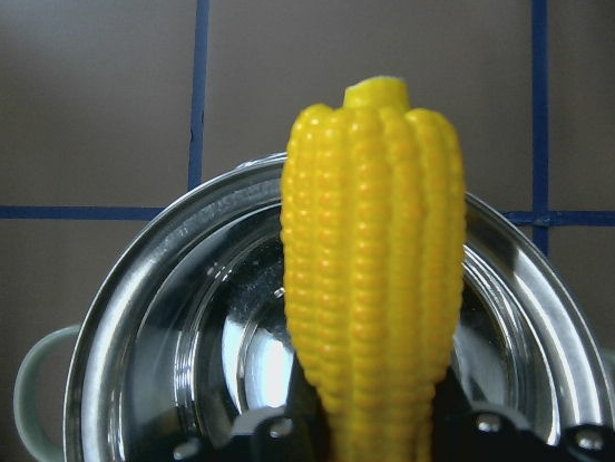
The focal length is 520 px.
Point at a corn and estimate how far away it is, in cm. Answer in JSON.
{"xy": [374, 182], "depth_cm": 12.3}
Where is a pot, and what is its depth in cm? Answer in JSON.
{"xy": [184, 350], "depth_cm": 29.1}
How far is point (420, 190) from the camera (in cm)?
12.5
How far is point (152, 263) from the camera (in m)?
0.25
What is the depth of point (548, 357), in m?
0.22
